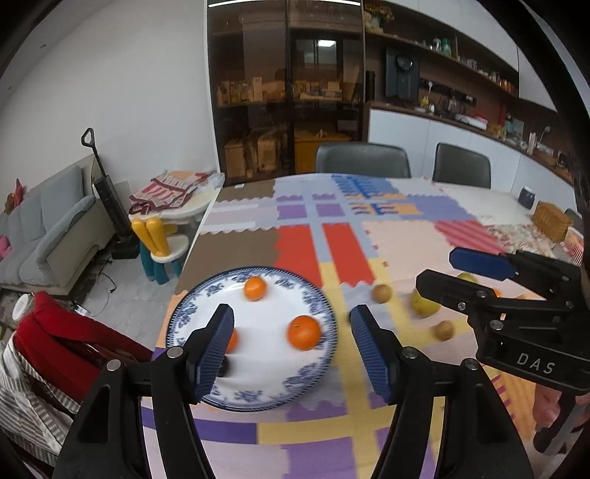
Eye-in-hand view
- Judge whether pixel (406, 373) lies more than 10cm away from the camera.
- Nope.
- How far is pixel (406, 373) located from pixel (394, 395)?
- 1.0cm.
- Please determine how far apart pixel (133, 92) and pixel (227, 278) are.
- 172.0cm.
